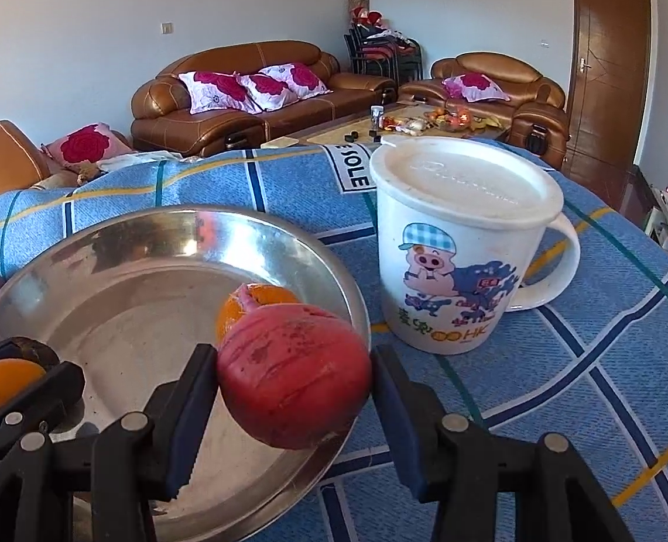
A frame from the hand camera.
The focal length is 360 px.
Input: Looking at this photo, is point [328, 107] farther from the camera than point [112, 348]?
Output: Yes
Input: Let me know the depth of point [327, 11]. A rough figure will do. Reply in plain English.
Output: 3.2 m, roughly.
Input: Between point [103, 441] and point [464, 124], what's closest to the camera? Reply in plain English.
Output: Closer: point [103, 441]
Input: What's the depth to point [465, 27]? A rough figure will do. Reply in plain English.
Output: That's 3.0 m.
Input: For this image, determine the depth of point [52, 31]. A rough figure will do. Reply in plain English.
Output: Looks like 1.4 m.
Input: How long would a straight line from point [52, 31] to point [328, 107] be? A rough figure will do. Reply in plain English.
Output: About 2.1 m.
